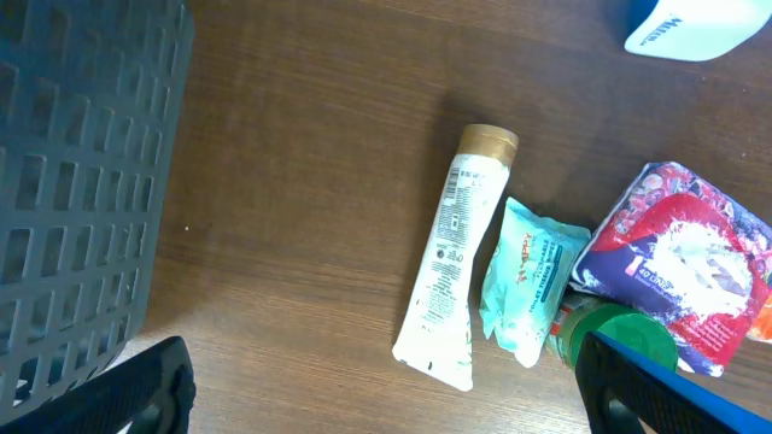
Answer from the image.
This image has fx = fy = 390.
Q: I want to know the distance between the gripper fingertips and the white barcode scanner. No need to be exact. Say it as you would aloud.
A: Thirty-nine centimetres
